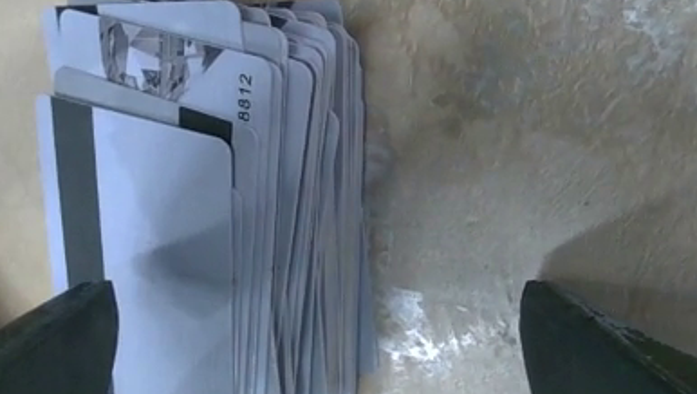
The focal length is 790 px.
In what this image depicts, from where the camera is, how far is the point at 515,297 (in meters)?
0.157

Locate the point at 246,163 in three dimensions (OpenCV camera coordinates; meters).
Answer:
(-0.018, -0.006, 0.140)

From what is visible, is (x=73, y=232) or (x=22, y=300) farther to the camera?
(x=22, y=300)

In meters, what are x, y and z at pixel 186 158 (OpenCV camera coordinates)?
(-0.030, -0.007, 0.147)

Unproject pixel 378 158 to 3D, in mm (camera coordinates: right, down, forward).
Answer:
(6, -8, 164)

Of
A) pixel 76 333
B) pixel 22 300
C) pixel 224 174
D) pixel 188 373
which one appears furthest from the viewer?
pixel 22 300

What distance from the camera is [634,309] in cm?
14.4

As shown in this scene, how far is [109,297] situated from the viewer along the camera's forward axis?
14.0 centimetres

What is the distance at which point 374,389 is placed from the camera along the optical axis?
184 mm

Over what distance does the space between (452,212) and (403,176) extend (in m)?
0.013

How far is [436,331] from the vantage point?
0.555 ft

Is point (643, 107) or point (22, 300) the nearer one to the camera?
point (643, 107)

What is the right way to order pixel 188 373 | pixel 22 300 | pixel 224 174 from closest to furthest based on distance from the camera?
pixel 224 174 → pixel 188 373 → pixel 22 300

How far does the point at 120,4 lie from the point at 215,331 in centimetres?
6.6

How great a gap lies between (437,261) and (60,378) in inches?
3.14

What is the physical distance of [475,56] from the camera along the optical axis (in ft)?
0.477

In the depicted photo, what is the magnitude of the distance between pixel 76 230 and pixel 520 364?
0.098 meters

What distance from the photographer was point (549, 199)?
5.77 inches

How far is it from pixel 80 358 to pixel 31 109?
0.399ft

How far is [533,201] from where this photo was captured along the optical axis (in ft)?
0.487

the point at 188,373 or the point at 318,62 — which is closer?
the point at 318,62

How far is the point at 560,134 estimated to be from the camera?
0.465 feet

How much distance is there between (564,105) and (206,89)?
0.210 ft
